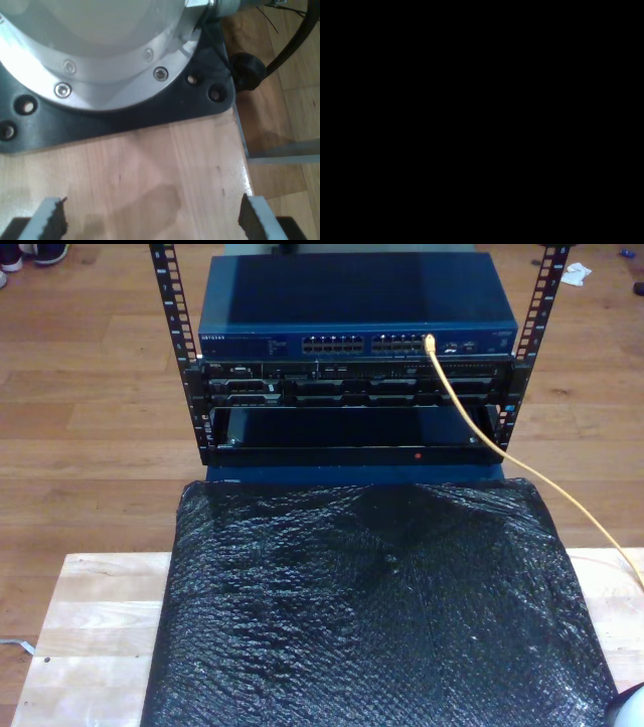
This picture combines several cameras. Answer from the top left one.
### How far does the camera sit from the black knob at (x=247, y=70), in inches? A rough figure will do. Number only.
7

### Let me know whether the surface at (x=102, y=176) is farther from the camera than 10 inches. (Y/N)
N.

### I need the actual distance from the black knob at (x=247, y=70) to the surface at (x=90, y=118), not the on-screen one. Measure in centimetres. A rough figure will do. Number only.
10

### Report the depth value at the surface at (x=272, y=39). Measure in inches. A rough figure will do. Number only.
43

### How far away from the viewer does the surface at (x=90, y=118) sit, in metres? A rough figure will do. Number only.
0.16

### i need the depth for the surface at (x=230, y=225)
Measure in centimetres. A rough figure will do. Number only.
19

